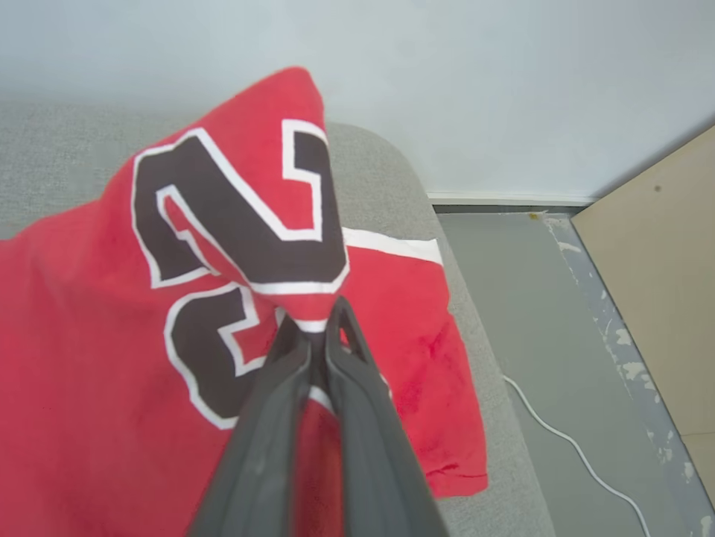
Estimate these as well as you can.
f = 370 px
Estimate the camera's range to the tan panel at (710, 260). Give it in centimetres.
About 72.5 cm from the camera.
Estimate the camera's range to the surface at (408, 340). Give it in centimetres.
About 23.4 cm from the camera.
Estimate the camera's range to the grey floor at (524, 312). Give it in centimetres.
About 81.3 cm from the camera.
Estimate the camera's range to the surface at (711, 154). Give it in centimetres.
About 72.2 cm from the camera.
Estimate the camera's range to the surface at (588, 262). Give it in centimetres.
About 97.7 cm from the camera.
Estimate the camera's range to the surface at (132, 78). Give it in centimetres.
About 38.0 cm from the camera.
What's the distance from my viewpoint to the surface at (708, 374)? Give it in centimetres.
Approximately 72.2 cm.
